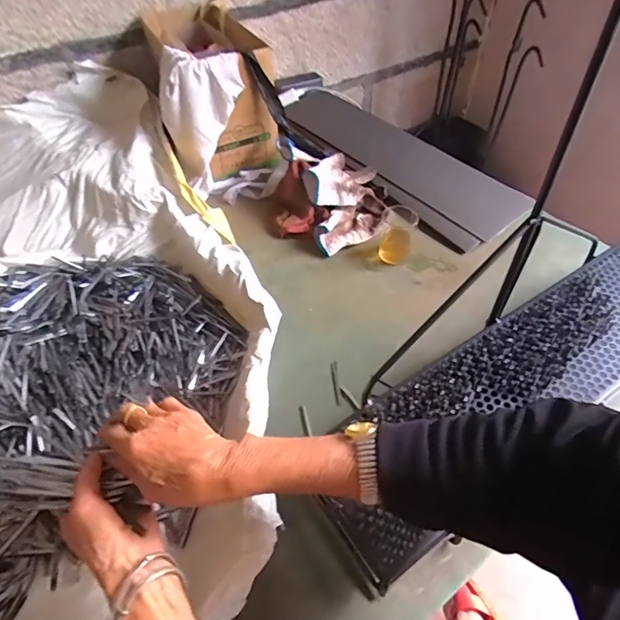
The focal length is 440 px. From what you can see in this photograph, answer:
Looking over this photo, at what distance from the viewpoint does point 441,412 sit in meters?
0.478

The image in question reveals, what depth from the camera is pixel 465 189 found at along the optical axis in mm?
1025

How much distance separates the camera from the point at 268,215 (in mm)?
851

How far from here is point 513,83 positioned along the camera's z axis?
1.317 metres

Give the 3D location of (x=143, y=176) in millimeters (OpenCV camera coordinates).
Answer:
(-292, -235, 773)

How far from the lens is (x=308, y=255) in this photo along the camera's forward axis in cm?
77.8

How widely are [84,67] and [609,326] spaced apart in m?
1.027

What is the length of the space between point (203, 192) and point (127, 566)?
692 millimetres

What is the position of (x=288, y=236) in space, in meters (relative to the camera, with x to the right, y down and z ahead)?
(-0.040, -0.138, 0.821)

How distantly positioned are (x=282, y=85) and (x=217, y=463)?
108.1 centimetres

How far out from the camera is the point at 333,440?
0.360 metres

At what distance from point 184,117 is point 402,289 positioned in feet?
1.615

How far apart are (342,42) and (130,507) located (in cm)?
134.2

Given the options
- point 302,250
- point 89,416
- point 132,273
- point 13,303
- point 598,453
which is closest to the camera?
point 598,453

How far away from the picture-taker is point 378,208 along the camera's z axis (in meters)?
0.845

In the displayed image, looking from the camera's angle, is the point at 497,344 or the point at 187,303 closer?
the point at 497,344

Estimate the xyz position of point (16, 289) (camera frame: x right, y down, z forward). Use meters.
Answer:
(-0.421, -0.030, 0.630)

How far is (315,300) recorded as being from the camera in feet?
2.306

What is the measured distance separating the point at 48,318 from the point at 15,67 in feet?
1.823

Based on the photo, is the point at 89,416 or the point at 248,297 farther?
the point at 248,297

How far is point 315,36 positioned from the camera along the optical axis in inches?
48.76

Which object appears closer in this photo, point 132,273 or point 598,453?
point 598,453

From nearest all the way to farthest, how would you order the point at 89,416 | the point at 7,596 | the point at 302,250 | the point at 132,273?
the point at 7,596, the point at 89,416, the point at 132,273, the point at 302,250
